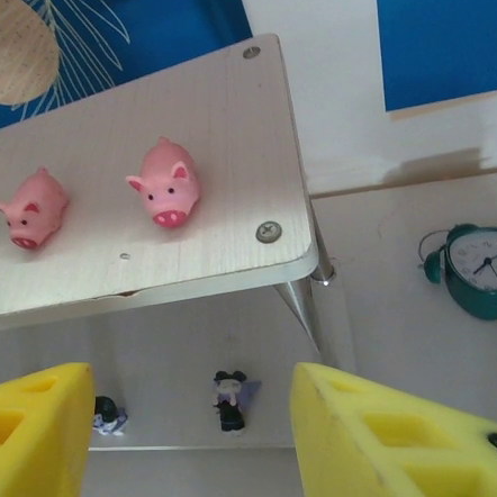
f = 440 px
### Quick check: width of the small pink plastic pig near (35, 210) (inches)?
1.5 inches

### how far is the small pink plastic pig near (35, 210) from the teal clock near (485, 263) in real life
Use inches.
17.6 inches

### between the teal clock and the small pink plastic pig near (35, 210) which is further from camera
the teal clock

